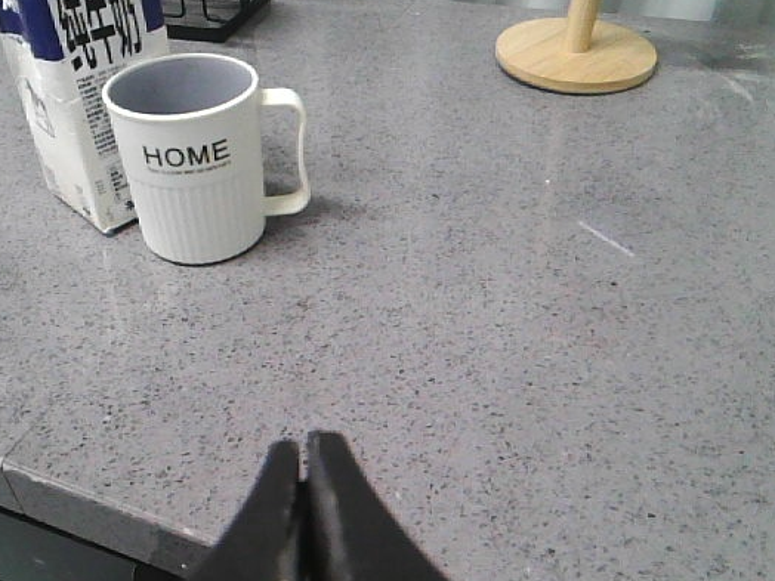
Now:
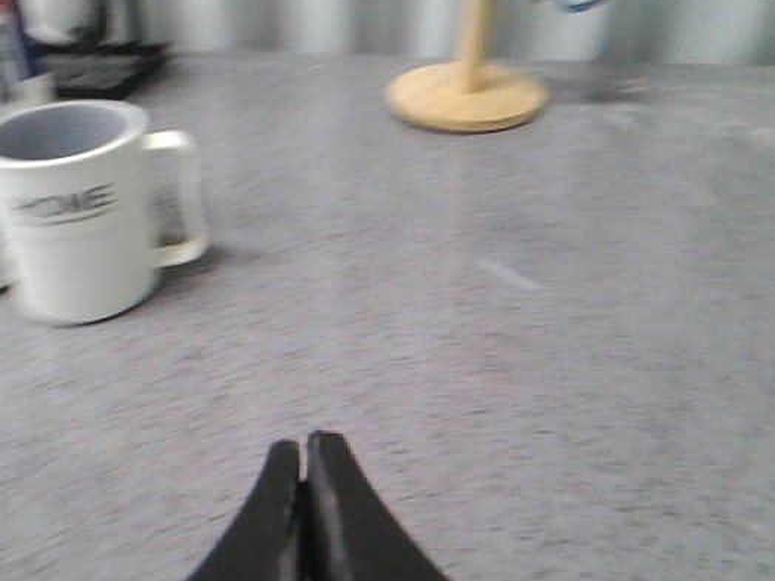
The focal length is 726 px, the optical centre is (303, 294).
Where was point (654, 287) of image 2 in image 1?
[759, 272]
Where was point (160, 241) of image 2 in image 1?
[269, 191]
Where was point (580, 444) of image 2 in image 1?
[673, 423]
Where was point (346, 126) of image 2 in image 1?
[450, 79]
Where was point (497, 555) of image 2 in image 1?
[587, 519]
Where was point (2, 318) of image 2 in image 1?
[129, 251]
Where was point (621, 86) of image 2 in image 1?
[741, 51]
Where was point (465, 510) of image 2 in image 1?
[557, 475]
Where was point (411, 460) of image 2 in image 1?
[507, 423]
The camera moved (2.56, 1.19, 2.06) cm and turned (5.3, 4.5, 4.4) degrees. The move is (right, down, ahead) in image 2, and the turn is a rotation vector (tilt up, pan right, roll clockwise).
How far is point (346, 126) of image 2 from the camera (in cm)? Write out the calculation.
In image 1: (450, 79)
Lens distortion: small
Corrected for the turn = (450, 79) rotated by (-5.3, -4.5, -4.4) degrees = (375, 144)
Disparity in x = 375 − 346 = 29 px
Pixels from centre = 375 − 303 = 72 px
Depth = (focal length × move right − pixels from centre × move ahead) ÷ disparity = (726 × 2.56 − 72 × 2.06) ÷ 29 = (1858.56 − 148.32) ÷ 29 = 1710.24 ÷ 29 = 59.0 cm
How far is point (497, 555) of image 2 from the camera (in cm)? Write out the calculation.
In image 1: (587, 519)
Lens distortion: small
Corrected for the turn = (587, 519) rotated by (-5.3, -4.5, -4.4) degrees = (550, 567)
Disparity in x = 550 − 497 = 53 px
Pixels from centre = 550 − 303 = 247 px
Depth = (focal length × move right − pixels from centre × move ahead) ÷ disparity = (726 × 2.56 − 247 × 2.06) ÷ 53 = (1858.56 − 508.82) ÷ 53 = 1349.74 ÷ 53 = 25.5 cm
